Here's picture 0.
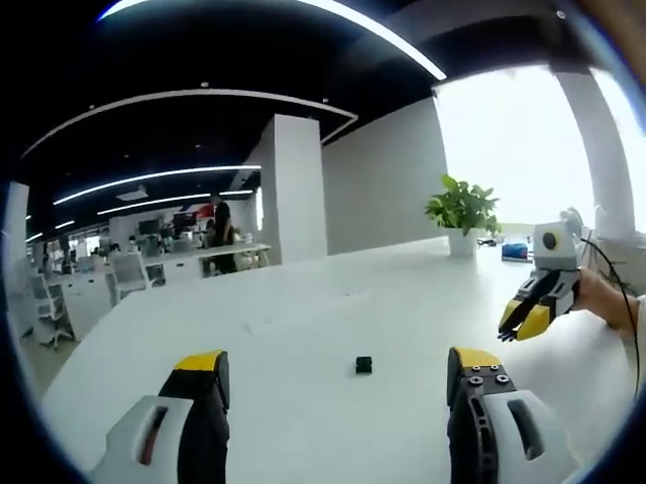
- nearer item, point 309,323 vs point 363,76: point 309,323
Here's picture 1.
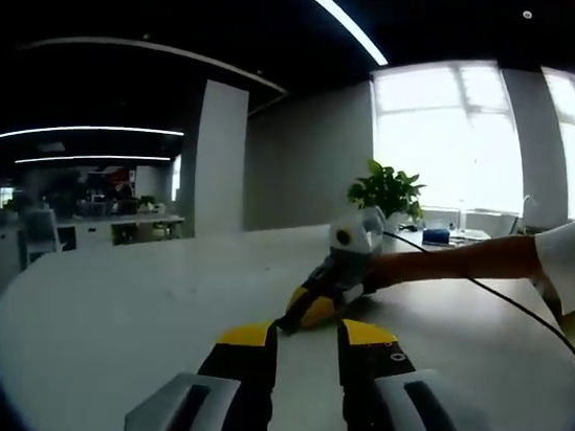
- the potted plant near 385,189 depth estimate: 91.8 centimetres
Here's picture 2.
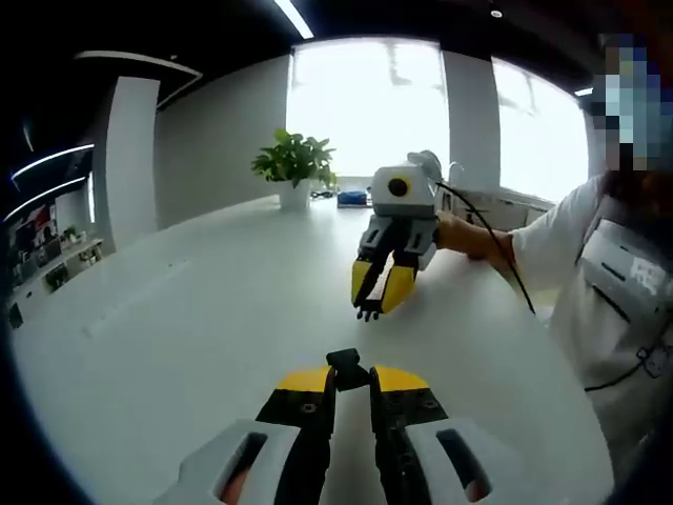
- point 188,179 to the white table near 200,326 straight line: 366.4 centimetres
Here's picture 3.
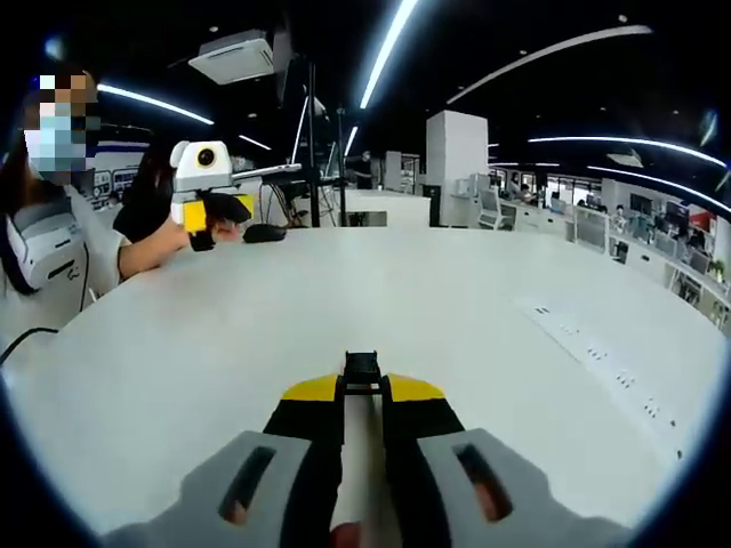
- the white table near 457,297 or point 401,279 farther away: point 401,279
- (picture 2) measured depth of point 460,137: 184.9 centimetres
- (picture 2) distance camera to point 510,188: 191.4 centimetres
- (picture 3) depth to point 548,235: 66.5 centimetres
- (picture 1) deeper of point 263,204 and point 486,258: point 263,204
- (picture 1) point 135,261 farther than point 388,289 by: 13.3 centimetres
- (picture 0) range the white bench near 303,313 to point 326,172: 443.5 centimetres
